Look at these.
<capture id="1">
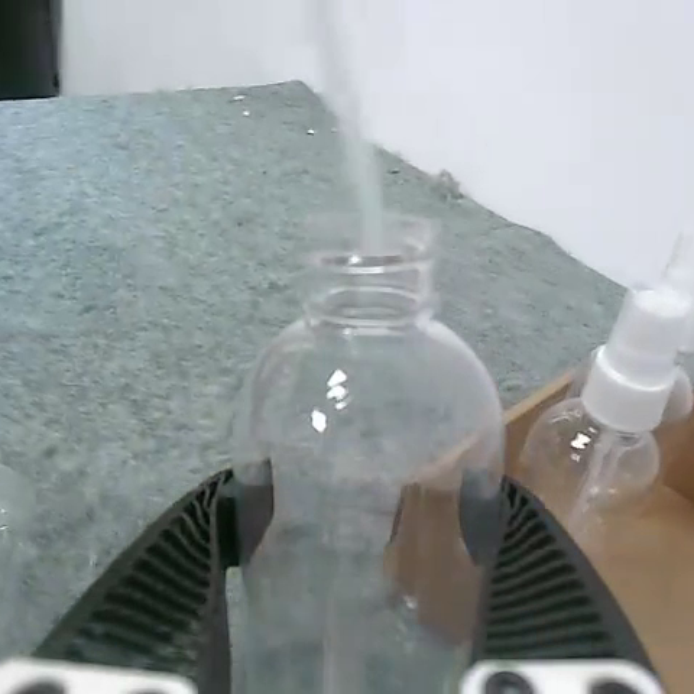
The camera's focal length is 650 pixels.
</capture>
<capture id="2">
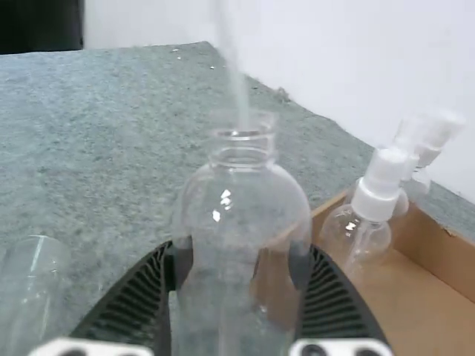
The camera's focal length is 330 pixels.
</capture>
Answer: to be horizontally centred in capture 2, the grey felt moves right.
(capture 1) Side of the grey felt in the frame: left.
